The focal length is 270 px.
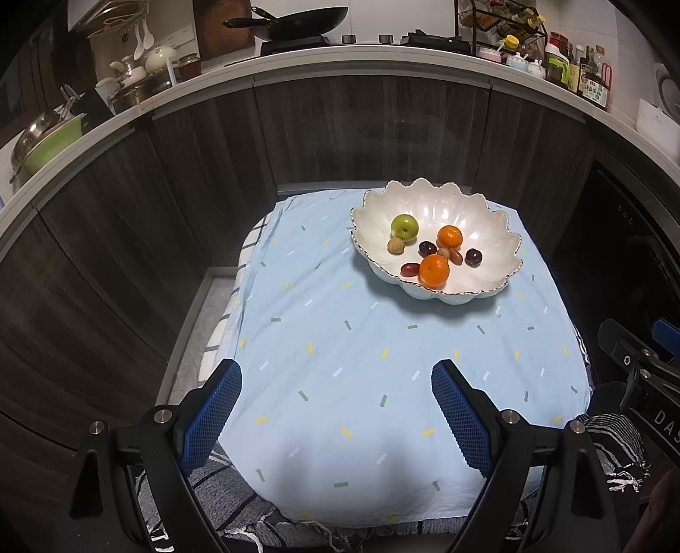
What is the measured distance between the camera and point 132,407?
531 millimetres

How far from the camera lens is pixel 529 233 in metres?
0.776

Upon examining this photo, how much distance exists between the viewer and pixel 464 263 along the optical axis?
0.417m

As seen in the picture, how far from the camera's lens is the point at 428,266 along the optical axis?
36.9cm

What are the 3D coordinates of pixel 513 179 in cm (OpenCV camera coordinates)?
(52.4, -30.2, 64.2)

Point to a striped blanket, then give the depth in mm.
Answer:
[219,485], 216 mm

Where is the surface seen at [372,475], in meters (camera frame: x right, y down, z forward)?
(0.035, 0.211, 0.224)

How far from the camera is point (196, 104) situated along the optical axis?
53.7 centimetres

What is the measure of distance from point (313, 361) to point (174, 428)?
27.3 centimetres

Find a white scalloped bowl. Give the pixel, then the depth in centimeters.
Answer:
[491, 239], 42.2 centimeters

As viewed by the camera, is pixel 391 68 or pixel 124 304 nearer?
pixel 391 68

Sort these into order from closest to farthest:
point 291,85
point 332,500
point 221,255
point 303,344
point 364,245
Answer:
point 332,500, point 303,344, point 364,245, point 291,85, point 221,255

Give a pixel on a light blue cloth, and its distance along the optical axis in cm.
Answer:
[361,342], 34.2 cm

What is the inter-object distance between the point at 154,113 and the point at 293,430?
873 mm

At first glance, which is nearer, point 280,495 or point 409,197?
point 280,495

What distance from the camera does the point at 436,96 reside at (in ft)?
1.679

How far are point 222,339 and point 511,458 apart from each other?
1.214 feet

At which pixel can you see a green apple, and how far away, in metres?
(404,227), 0.430 metres

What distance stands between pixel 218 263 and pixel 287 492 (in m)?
0.967

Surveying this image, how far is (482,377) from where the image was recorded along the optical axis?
29.0 cm

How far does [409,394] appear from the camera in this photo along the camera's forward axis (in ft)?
0.942
